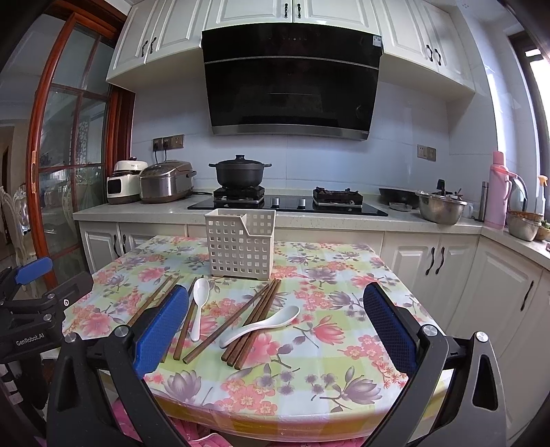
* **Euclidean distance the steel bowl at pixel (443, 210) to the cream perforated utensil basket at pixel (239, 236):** 77.1 centimeters
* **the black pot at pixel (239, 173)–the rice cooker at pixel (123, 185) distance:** 69.9 centimeters
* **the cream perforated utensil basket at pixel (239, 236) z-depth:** 44.7 centimeters
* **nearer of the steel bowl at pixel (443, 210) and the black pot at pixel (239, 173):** the steel bowl
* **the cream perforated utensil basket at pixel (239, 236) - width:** 14.7 centimeters
